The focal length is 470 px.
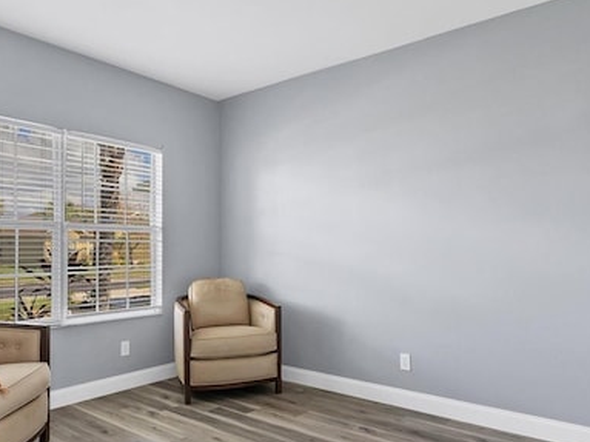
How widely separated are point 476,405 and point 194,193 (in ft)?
9.71

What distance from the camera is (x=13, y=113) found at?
10.4ft

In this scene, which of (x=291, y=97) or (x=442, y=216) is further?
(x=291, y=97)

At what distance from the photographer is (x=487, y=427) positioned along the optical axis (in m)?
2.98

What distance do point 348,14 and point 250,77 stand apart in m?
1.30

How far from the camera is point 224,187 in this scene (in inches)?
184

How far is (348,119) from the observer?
12.5 feet

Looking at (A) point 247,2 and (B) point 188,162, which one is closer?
(A) point 247,2

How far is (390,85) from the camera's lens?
11.8ft

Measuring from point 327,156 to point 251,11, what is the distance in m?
1.32

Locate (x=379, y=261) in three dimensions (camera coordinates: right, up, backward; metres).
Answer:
(0.64, -0.31, -3.57)

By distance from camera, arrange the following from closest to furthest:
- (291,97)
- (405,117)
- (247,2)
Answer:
(247,2) < (405,117) < (291,97)

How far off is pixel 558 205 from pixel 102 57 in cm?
339

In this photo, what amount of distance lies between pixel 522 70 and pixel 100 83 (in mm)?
3049

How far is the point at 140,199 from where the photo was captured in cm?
402

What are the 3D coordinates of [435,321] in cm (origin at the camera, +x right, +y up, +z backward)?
(98, -71, -327)

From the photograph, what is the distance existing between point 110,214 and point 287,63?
6.23 feet

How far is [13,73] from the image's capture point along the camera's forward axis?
320cm

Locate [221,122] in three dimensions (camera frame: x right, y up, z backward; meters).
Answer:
(-0.75, 0.98, -4.75)

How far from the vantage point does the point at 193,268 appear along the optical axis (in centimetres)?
437

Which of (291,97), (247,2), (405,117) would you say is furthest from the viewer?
(291,97)

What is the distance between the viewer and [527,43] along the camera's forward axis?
3026mm

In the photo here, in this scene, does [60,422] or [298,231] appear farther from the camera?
[298,231]
